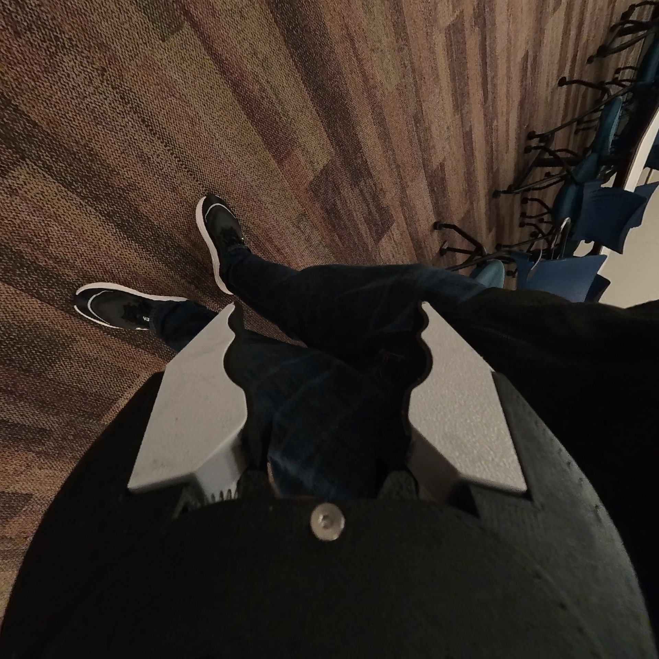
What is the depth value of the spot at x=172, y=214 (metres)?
Its depth is about 0.807 m.
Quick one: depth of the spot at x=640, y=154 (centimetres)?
Roughly 177.0 cm from the viewpoint.
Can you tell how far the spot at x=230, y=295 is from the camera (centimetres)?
Around 101.1 cm.
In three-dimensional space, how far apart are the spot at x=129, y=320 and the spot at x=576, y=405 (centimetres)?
About 90.8 cm apart.
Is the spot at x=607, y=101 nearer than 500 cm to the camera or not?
yes
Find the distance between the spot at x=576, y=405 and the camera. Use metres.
Its depth is about 0.188 m.
